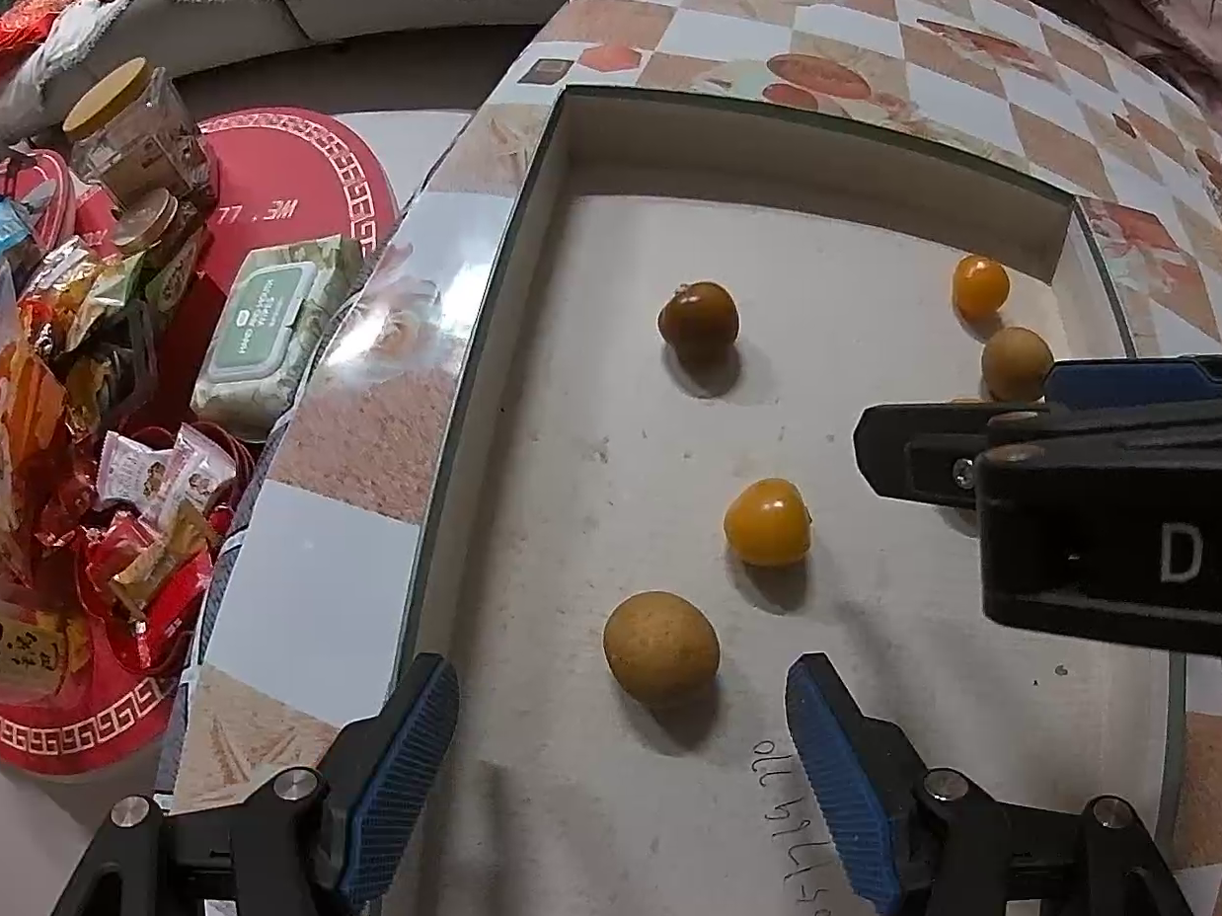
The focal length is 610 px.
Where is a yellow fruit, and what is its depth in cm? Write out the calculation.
Pixel: (765, 522)
Opposite edges: (766, 479), (766, 567)
Size in the image = 567 - 479 = 88 px
Actual size ≈ 2.1 cm
Distance = focal length × actual size / size in the image = 610 × 2.1 / 88 = 14.6 cm
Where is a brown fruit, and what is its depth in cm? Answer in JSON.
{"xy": [1018, 357], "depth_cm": 15.5}
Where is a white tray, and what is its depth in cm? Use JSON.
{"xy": [612, 901], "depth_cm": 12.9}
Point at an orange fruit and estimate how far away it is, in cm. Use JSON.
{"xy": [979, 286], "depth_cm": 17.2}
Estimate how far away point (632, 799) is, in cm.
13.7
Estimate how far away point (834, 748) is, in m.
0.09
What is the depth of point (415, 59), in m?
1.05
